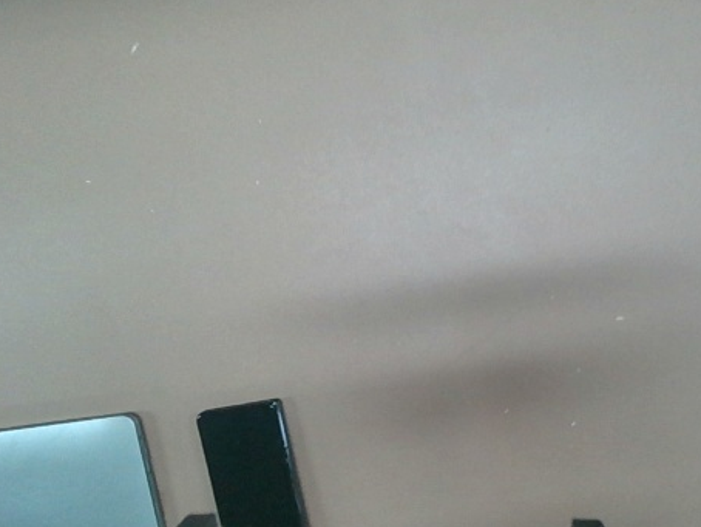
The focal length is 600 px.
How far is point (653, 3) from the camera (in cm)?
43.6
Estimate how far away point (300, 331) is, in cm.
48.5
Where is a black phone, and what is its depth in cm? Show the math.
Position in the image: (243, 436)
Edge pixels: (216, 504), (299, 485)
Span in the image = √((299 − 216)² + (504 − 485)²) = 85 px
Real span ≈ 7.4 cm
Depth = focal length × real span / span in the image = 600 × 7.4 / 85 = 52.2 cm
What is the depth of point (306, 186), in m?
0.47
